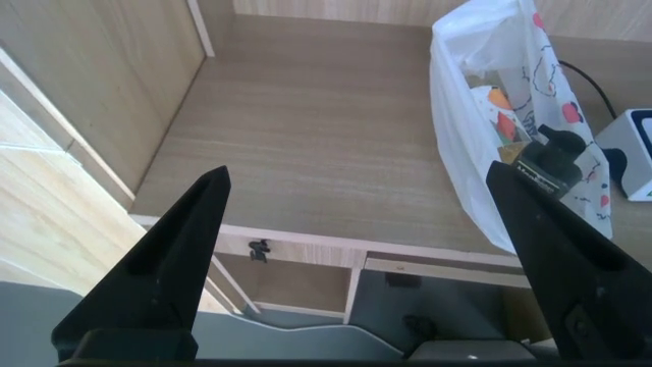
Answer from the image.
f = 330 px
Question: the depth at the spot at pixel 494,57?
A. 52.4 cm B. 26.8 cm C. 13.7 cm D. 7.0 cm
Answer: A

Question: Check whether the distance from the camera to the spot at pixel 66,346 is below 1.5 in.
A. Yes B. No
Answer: B

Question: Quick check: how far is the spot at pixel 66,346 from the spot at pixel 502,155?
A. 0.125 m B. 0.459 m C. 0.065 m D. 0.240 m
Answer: B

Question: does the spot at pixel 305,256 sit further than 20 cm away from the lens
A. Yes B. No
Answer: A

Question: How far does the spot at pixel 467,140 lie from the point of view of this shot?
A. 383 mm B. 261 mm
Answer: A

